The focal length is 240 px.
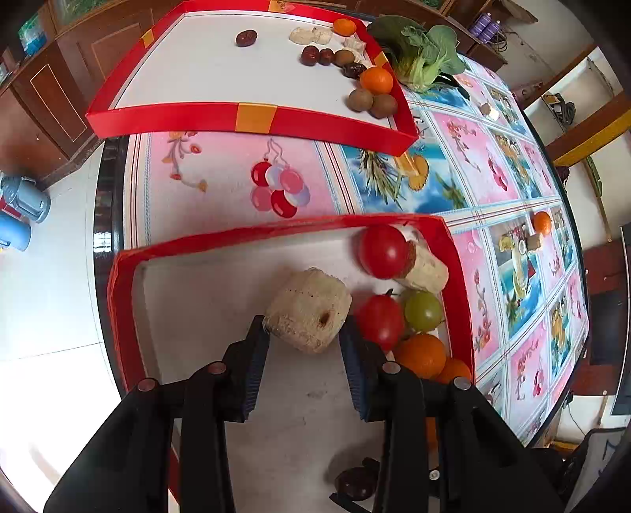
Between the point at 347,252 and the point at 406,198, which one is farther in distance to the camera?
the point at 406,198

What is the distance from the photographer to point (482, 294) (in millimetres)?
182

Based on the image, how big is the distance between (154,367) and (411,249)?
0.167 m

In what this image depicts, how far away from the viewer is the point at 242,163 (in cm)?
15.6

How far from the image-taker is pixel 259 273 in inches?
5.35

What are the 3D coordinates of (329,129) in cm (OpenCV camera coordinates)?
(1.9, -9.4, 15.9)

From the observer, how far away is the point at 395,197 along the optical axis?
17.9 cm

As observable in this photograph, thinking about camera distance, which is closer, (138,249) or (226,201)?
(138,249)

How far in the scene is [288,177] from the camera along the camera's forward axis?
0.163 meters

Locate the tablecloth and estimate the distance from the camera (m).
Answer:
(221, 174), 0.150 m

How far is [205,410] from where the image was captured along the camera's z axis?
2.14 inches

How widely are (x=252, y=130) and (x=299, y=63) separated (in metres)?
0.113

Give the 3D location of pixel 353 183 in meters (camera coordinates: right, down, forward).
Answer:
(0.038, -0.057, 0.174)

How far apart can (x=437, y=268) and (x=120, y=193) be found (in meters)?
0.215

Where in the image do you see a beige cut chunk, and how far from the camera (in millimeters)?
[310,310], 96 millimeters

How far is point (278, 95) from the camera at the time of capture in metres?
0.171

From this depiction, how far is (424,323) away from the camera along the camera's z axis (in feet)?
0.447

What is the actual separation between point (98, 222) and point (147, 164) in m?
0.053
